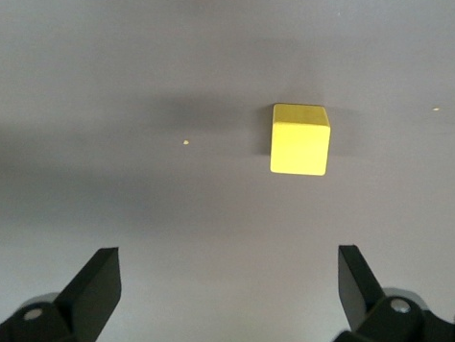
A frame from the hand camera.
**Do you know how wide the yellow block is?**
about 49 mm

